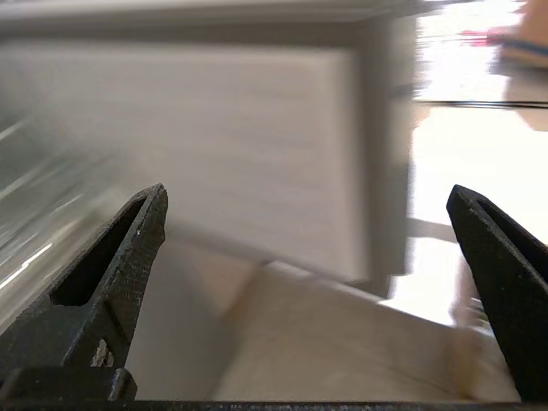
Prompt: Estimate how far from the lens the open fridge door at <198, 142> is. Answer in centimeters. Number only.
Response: 41.4

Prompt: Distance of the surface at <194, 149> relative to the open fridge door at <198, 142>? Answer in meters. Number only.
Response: 0.013

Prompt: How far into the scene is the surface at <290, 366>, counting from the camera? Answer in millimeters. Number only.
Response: 1191

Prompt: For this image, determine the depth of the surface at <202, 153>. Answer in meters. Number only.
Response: 0.423

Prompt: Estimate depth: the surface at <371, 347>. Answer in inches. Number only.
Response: 46.1

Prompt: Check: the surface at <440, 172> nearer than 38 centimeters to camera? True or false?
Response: false

